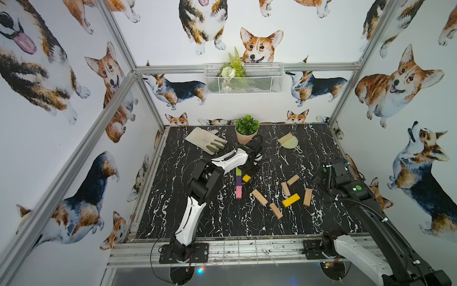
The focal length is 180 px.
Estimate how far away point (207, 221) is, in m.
0.840
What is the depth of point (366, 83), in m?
0.942
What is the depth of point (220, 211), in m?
0.868
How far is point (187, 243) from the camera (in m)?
0.635
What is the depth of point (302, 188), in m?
0.945
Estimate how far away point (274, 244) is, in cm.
78.8
